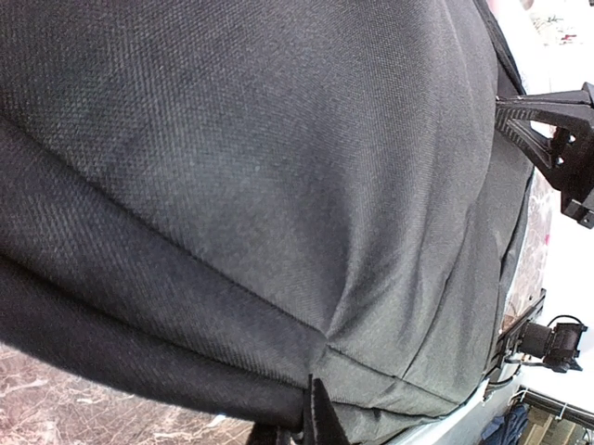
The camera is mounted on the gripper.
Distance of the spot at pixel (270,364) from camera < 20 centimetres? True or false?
true
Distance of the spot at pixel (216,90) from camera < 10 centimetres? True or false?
true
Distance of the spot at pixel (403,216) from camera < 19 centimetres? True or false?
true
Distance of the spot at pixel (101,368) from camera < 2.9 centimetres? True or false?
false
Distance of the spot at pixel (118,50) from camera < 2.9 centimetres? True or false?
false
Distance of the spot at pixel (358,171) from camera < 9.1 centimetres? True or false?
false
